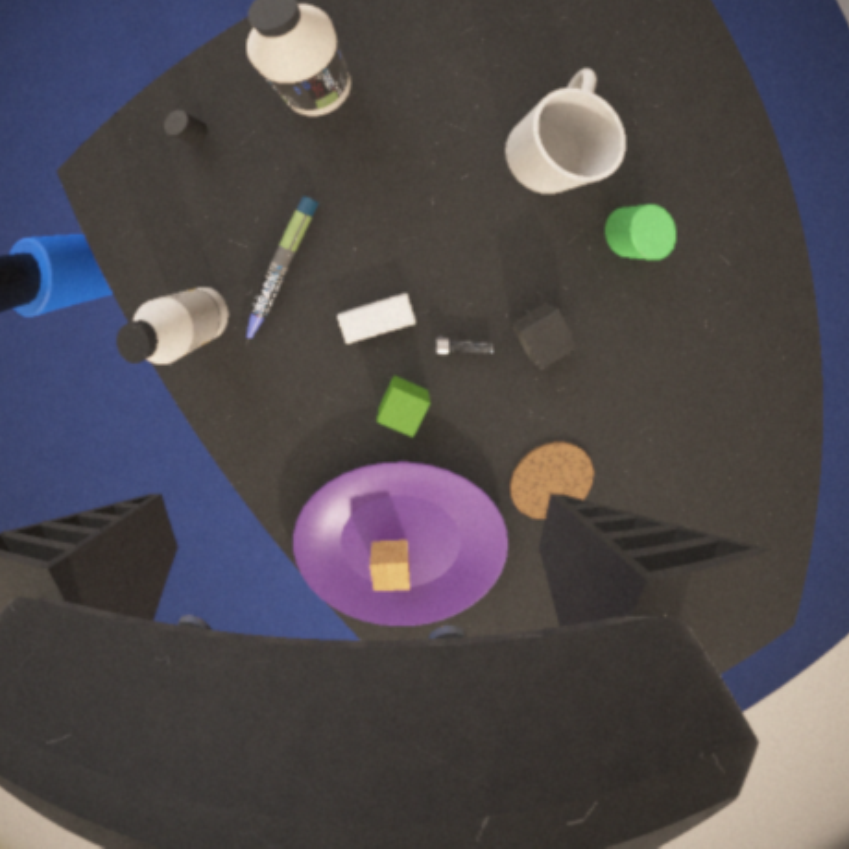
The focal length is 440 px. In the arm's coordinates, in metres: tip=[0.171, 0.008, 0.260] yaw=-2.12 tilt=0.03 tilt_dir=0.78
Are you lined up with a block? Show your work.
Block: pixel (377, 318)
Where the gripper would land: (388, 322)
Error right in the image ≈ -0.010 m
Error up in the image ≈ 0.003 m
Image right, in the arm's axes = (cos(yaw), sin(yaw)) = (cos(-2.12), sin(-2.12)) = (-0.522, -0.853)
Image up, in the arm's axes = (-sin(yaw), cos(yaw)) = (0.853, -0.522)
Move = error right × image right + error up × image up = -0.010 × (-0.522, -0.853) + 0.003 × (0.853, -0.522) = (0.008, 0.007) m
Target = tip + move = (0.171, 0.008) + (0.008, 0.007) = (0.179, 0.015) m
Distance to move = √(0.008² + 0.007²) = 0.011 m
Lined up (within 0.02 m)? 0.011 < 0.02, so yes
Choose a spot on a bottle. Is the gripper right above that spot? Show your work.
Bottle: pixel (172, 327)
Where the gripper would land: (388, 322)
Error right in the image ≈ -0.159 m
Error up in the image ≈ 0.015 m
Image right, in the arm's axes = (cos(yaw), sin(yaw)) = (cos(-2.12), sin(-2.12)) = (-0.522, -0.853)
Image up, in the arm's axes = (-sin(yaw), cos(yaw)) = (0.853, -0.522)
Move = error right × image right + error up × image up = -0.159 × (-0.522, -0.853) + 0.015 × (0.853, -0.522) = (0.096, 0.128) m
Target = tip + move = (0.171, 0.008) + (0.096, 0.128) = (0.267, 0.136) m
Distance to move = √(0.096² + 0.128²) = 0.160 m
Lined up (within 0.02 m)? 0.160 ≥ 0.02, so no
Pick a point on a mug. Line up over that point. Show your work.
Mug: pixel (567, 139)
Where the gripper would land: (388, 322)
Error right in the image ≈ 0.157 m
Error up in the image ≈ 0.174 m
Image right, in the arm's axes = (cos(yaw), sin(yaw)) = (cos(-2.12), sin(-2.12)) = (-0.522, -0.853)
Image up, in the arm's axes = (-sin(yaw), cos(yaw)) = (0.853, -0.522)
Move = error right × image right + error up × image up = 0.157 × (-0.522, -0.853) + 0.174 × (0.853, -0.522) = (0.066, -0.225) m
Target = tip + move = (0.171, 0.008) + (0.066, -0.225) = (0.237, -0.217) m
Distance to move = √(0.066² + (-0.225)²) = 0.234 m
Lined up to begin with (within 0.02 m)? 0.234 ≥ 0.02, so no
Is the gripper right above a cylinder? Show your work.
Cylinder: pixel (641, 231)
Where the gripper would land: (388, 322)
Error right in the image ≈ 0.208 m
Error up in the image ≈ 0.092 m
Image right, in the arm's axes = (cos(yaw), sin(yaw)) = (cos(-2.12), sin(-2.12)) = (-0.522, -0.853)
Image up, in the arm's axes = (-sin(yaw), cos(yaw)) = (0.853, -0.522)
Move = error right × image right + error up × image up = 0.208 × (-0.522, -0.853) + 0.092 × (0.853, -0.522) = (-0.030, -0.225) m
Target = tip + move = (0.171, 0.008) + (-0.030, -0.225) = (0.141, -0.217) m
Distance to move = √((-0.030)² + (-0.225)²) = 0.227 m
Lined up (within 0.02 m)? 0.227 ≥ 0.02, so no
